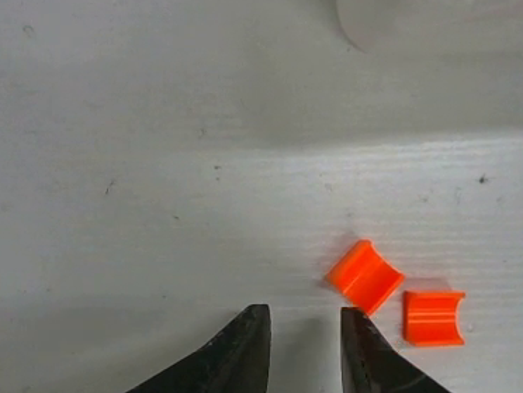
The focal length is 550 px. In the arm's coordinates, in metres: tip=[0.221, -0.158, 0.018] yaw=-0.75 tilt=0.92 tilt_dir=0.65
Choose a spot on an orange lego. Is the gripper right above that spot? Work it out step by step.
Orange lego: at (363, 275)
Spot straight below the gripper: (305, 315)
Offset right in the picture: about 0.017 m
Offset up in the picture: about 0.011 m
Picture right, in the arm's axes = (cos(yaw), sin(yaw)) = (cos(-0.75), sin(-0.75)) = (0.732, -0.682)
Picture up, in the arm's axes = (-sin(yaw), cos(yaw)) = (0.682, 0.732)
Move = offset right * picture right + offset up * picture up = 0.017 * (0.732, -0.682) + 0.011 * (0.682, 0.732) = (0.020, -0.004) m
Goal = tip + move = (0.221, -0.158) + (0.020, -0.004) = (0.241, -0.162) m
Distance to move = sqrt(0.020^2 + (-0.004)^2) = 0.02040 m
Lined up (within 0.02 m)? 0.02040 >= 0.02, so no
